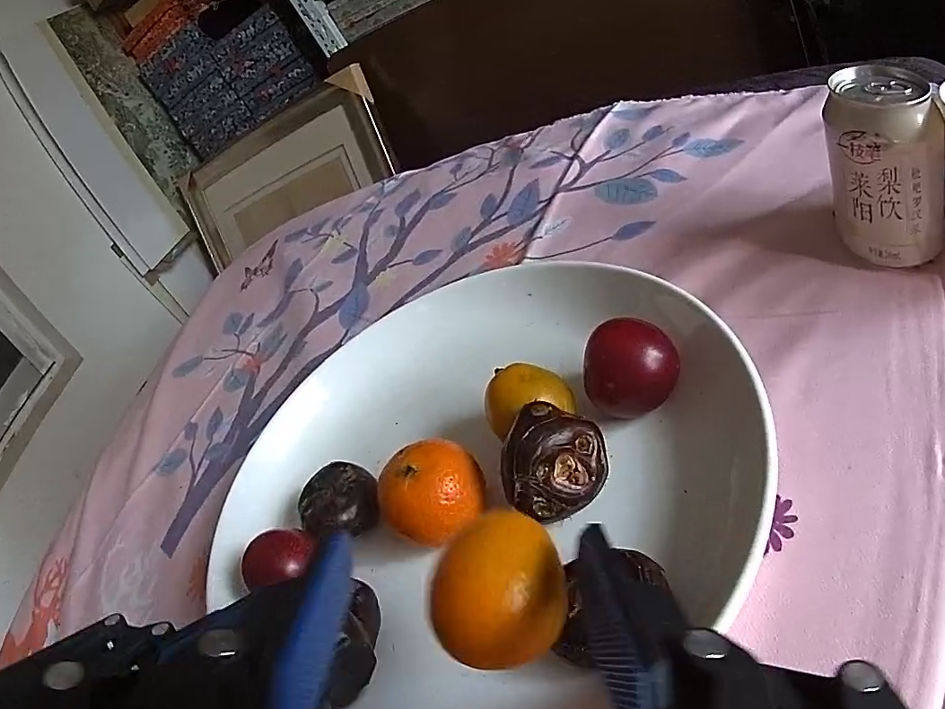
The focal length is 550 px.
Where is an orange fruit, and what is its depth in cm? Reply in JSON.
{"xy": [499, 582], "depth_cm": 11.1}
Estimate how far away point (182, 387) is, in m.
0.480
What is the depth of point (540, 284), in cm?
28.8
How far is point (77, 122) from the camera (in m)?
1.055
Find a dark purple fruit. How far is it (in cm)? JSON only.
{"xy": [339, 497], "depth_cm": 24.4}
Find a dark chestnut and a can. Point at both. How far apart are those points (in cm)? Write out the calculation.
Dark chestnut: pixel (554, 457), depth ≈ 19.5 cm
Can: pixel (883, 120), depth ≈ 16.3 cm
Gap across the image ≈ 20.3 cm
Depth gap = 19.5 - 16.3 = 3.2 cm
Total distance = √(gap across the image² + depth gap²) = √(20.3² + 3.2²) = 20.6 cm
